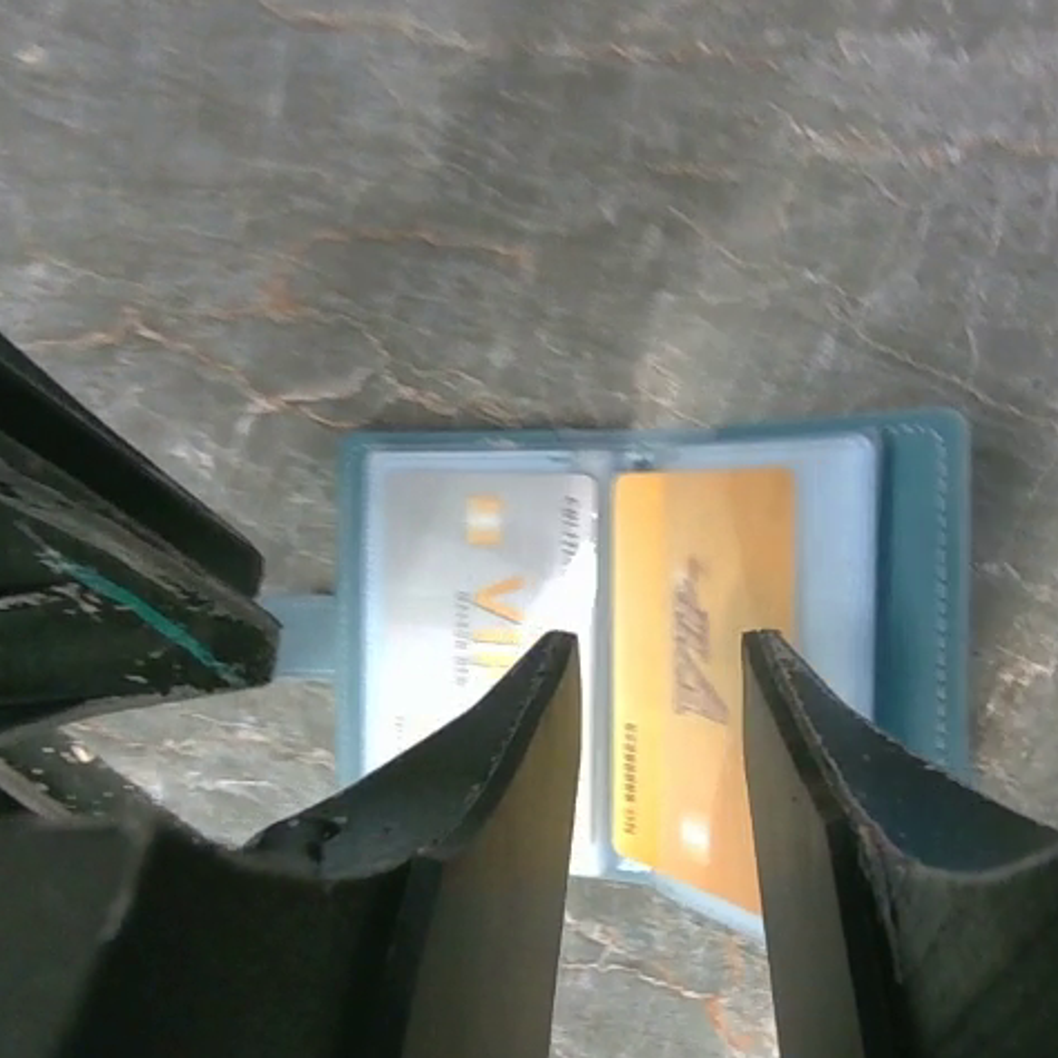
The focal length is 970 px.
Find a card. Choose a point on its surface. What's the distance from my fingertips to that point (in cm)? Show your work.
Where the fingertips would meet: at (661, 650), depth ≈ 14.9 cm
Card: at (704, 552), depth ≈ 20.3 cm
Forward = object depth - fingertip depth = 20.3 - 14.9 = 5.4 cm
Right of the fingertips ≈ 0.8 cm
Down from the fingertips ≈ -1.4 cm
Distance = √(forward² + right² + down²) = √(5.4² + 0.8² + (-1.4)²) = 5.6 cm
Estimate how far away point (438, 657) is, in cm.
22.5
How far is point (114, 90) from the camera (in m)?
0.26
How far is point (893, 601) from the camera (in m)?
0.20
